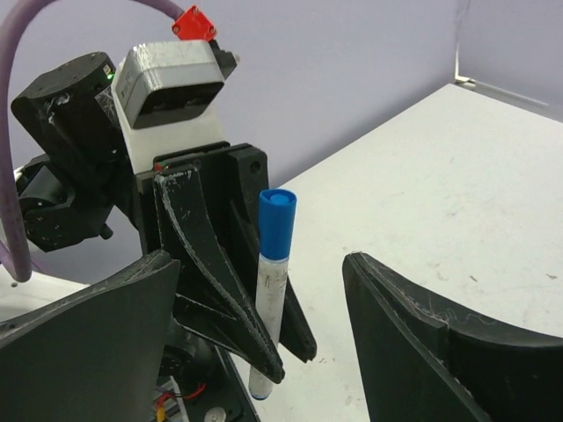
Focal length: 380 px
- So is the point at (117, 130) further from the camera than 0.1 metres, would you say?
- Yes.
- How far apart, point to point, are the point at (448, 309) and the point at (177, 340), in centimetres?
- It comes to 41.9 centimetres.
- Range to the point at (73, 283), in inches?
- Close to 18.0 inches.
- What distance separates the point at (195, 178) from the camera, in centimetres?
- Looks like 19.7 centimetres.
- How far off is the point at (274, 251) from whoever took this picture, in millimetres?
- Its depth is about 179 millimetres.
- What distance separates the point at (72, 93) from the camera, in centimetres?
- 22.2 centimetres or so.
